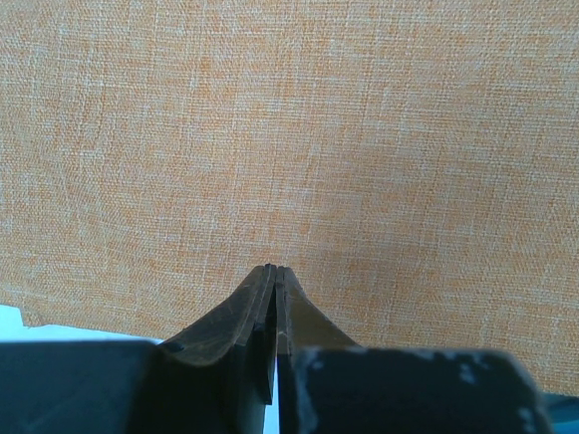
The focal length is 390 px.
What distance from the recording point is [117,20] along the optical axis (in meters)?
0.203

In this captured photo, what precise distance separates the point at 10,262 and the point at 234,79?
0.583ft

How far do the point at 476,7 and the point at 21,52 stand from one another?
233 millimetres

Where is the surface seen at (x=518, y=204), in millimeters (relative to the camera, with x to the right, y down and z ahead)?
(109, -6, 185)

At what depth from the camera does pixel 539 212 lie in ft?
0.602

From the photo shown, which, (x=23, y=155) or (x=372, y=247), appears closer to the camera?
(x=372, y=247)

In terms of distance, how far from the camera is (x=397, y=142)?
0.190 m

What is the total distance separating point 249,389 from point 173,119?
162 millimetres

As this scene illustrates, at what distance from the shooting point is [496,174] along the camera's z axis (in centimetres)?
18.5

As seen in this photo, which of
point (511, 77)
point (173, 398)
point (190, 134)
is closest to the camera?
point (173, 398)

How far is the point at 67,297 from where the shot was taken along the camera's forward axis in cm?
23.4

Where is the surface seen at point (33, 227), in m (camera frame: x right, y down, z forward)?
(-0.153, 0.006, 0.229)

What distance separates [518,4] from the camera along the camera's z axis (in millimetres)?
172

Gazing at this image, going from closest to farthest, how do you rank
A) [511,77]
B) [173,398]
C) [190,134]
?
[173,398] < [511,77] < [190,134]

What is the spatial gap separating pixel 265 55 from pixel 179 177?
0.077 meters

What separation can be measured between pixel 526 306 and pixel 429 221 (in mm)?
64

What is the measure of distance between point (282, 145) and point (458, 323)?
5.04 inches

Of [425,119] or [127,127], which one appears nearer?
[425,119]

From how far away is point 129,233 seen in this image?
0.721 feet

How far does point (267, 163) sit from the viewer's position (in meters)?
0.203

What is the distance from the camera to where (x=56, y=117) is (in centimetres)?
21.6

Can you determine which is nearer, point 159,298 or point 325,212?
point 325,212

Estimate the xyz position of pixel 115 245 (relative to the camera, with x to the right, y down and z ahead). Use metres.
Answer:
(-0.100, 0.016, 0.223)
